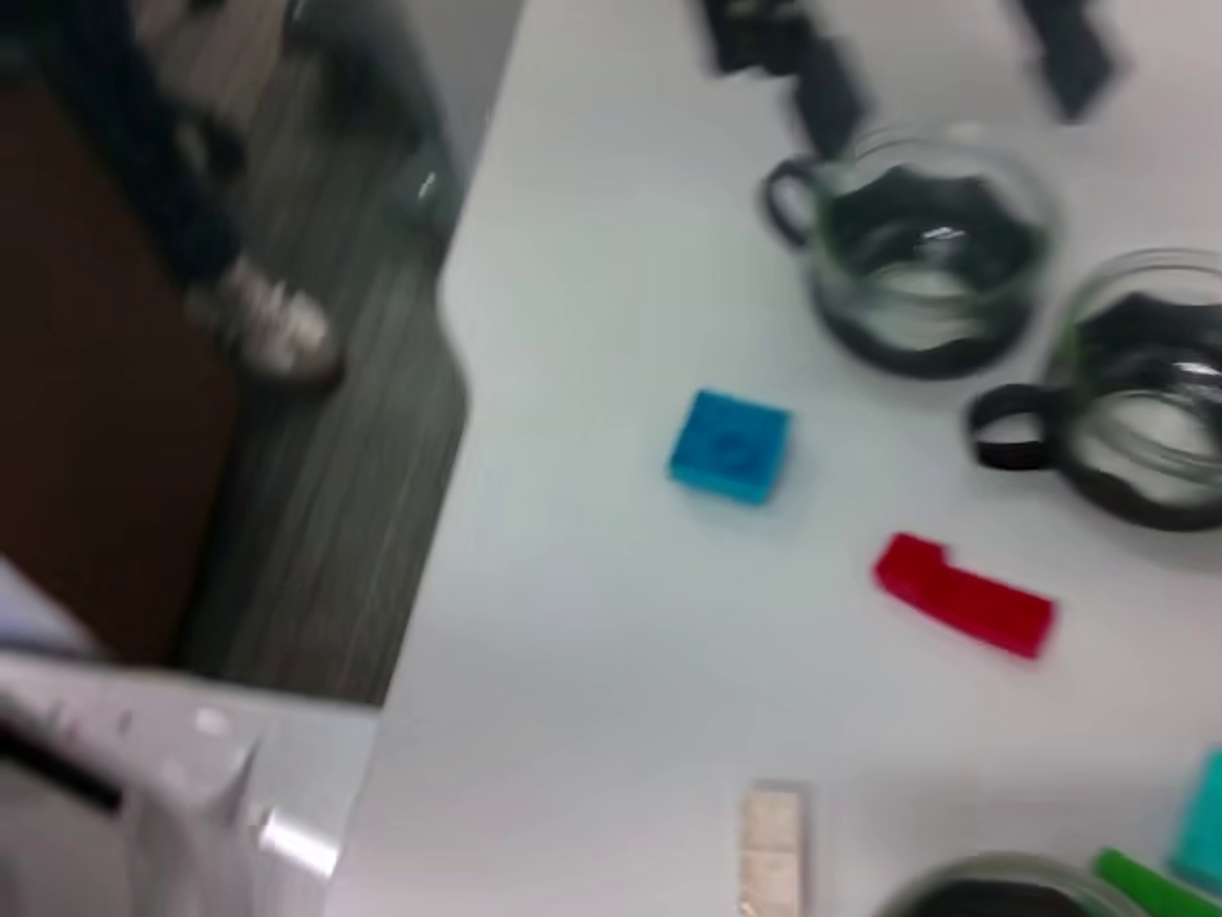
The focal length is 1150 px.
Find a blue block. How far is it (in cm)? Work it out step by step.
Pixel: (728, 453)
Edge pixels: (682, 432), (781, 461)
Apparent size = √((781 - 682)² + (461 - 432)²) = 103 px
Physical size ≈ 3.3 cm
Distance = focal length × physical size / apparent size = 1150 × 3.3 / 103 = 36.8 cm
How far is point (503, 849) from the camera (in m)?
0.32
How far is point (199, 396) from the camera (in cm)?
113.6
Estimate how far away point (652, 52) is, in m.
0.47
